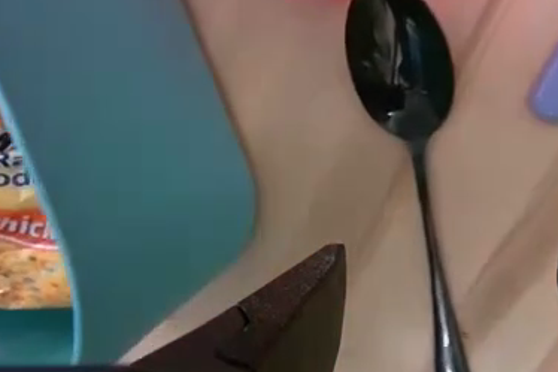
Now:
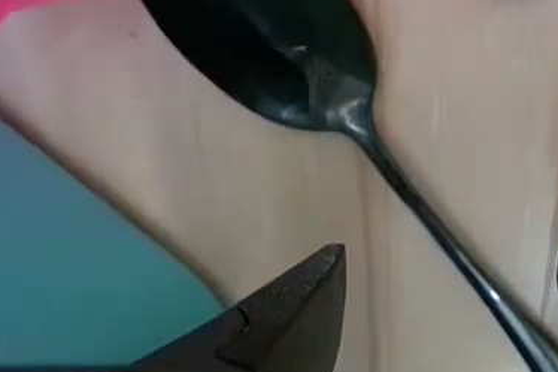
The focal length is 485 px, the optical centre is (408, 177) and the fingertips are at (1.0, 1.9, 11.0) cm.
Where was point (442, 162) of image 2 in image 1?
[451, 187]
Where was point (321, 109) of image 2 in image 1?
[403, 122]
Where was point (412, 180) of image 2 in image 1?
[429, 187]
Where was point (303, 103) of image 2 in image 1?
[393, 115]
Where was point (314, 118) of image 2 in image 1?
[396, 125]
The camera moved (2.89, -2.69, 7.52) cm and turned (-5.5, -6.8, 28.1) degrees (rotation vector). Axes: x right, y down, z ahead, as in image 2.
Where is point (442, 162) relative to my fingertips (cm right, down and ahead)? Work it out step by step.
In image 1: (451, 187)
Lens distortion: small
Corrected for the turn = (451, 187) rotated by (5.5, 6.8, -28.1) degrees = (496, 106)
Parallax in y = 106 - 162 = -56 px
Pixels from centre = 106 - 177 = -71 px
Depth = (focal length * move down - pixels from centre * move ahead) / parallax = (485 * (-2.69) - (-71) * 7.52) / (-56) = (-1304.65 - (-533.92)) / (-56) = -770.73 / (-56) = 13.8 cm
Right of the camera = (x - centre x) * depth / focal length = (442 - 408) * 13.8 / 485 = 1.0 cm
Down from the camera = (y - centre y) * depth / focal length = (162 - 177) * 13.8 / 485 = -0.4 cm
From the fingertips = (right, down, depth) - fingertips = (1.0, -0.4, 13.8) - (1.0, 1.9, 11.0) = (0.0, -2.3, 2.8) cm
If I closed now, would that point be between the fingertips? no
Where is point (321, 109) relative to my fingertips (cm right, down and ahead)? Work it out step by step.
In image 1: (403, 122)
Lens distortion: small
Corrected for the turn = (403, 122) rotated by (5.5, 6.8, -28.1) degrees = (422, 71)
Parallax in x = 422 - 321 = 101 px
Pixels from centre = 422 - 408 = 14 px
Depth = (focal length * move right - pixels from centre * move ahead) / parallax = (485 * 2.89 - 14 * 7.52) / 101 = (1401.65 - 105.28) / 101 = 1296.37 / 101 = 12.8 cm
Right of the camera = (x - centre x) * depth / focal length = (321 - 408) * 12.8 / 485 = -2.3 cm
Down from the camera = (y - centre y) * depth / focal length = (109 - 177) * 12.8 / 485 = -1.8 cm
From the fingertips = (right, down, depth) - fingertips = (-2.3, -1.8, 12.8) - (1.0, 1.9, 11.0) = (-3.3, -3.7, 1.8) cm
If I closed now, would that point be between the fingertips? no
